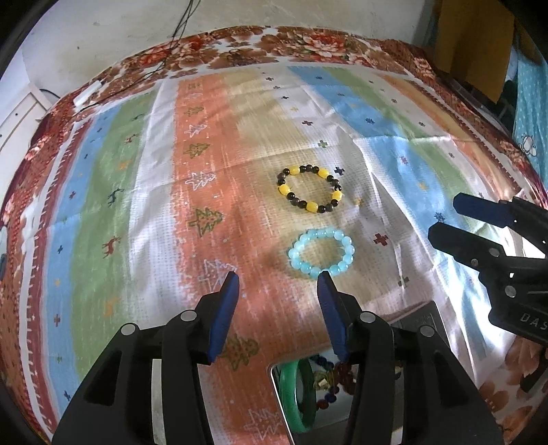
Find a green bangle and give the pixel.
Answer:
(295, 394)

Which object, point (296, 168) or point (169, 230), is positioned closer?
point (169, 230)

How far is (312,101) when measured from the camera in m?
0.38

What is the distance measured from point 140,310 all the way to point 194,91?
0.47 metres

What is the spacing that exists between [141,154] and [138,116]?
0.16m

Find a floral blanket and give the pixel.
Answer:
(308, 45)

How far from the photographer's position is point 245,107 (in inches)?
14.13

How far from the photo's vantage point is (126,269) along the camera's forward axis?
196 mm

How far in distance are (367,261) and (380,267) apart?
0.056 feet

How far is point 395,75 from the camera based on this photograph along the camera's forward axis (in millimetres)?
590

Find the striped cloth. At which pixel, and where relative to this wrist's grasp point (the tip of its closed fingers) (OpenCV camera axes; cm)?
(154, 205), offset (-16.2, -6.1, 11.2)

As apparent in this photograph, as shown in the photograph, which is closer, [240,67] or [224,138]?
[224,138]

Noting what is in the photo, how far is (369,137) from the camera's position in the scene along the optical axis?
12.63 inches

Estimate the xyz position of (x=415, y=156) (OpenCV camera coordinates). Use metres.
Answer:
(0.257, -0.130, 0.315)

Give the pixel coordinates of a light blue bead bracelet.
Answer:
(321, 252)

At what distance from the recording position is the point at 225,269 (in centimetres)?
20.9

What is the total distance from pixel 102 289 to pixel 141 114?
15.50 inches

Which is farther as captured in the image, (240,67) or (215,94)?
(240,67)

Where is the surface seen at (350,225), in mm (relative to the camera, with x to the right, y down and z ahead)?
(88, 0, 241)

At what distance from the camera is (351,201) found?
0.26m

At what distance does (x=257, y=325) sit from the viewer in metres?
0.18
